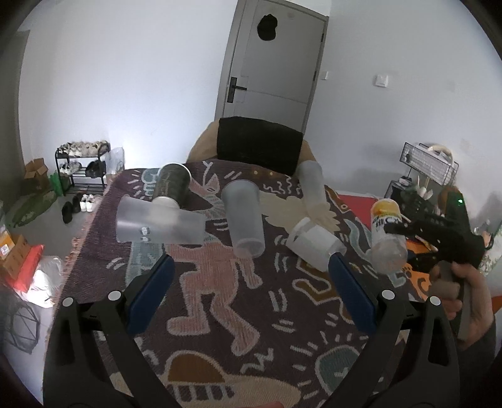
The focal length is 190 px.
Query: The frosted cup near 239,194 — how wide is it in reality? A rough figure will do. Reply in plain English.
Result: Side to side, the width of the frosted cup near 239,194 is about 6 centimeters.
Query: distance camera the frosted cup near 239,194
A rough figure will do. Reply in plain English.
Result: The estimated depth of the frosted cup near 239,194 from the camera is 38 centimeters.
